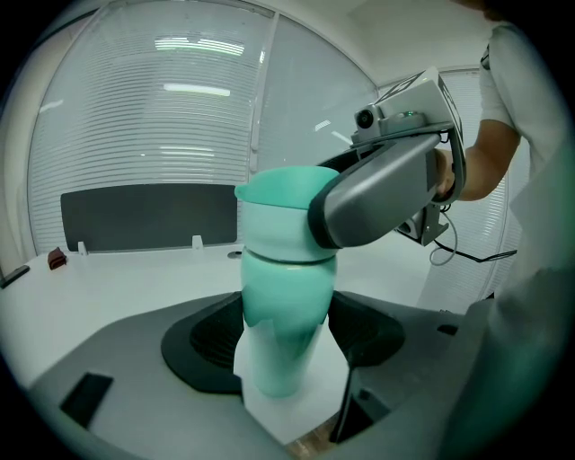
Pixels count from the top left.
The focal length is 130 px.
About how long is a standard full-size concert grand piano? About 2.7 metres.
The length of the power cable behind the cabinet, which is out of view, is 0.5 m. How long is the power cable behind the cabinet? The power cable is 0.5 m long.
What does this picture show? It shows a teal cup-like object in front of a gripper, with another grey gripper device reaching toward it above a white table.
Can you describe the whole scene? A wide-angle view shows a bright room with a white table, a dark panel along its back edge and large windows or glass panels with blinds behind it. A teal object stands in the middle, with a grey gripper device at its upper right. A person in a light short-sleeved top is partly visible on the right.
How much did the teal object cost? Can't tell from the photo.
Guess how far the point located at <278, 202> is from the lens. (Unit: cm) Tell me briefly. Looks like 6.0 centimeters.
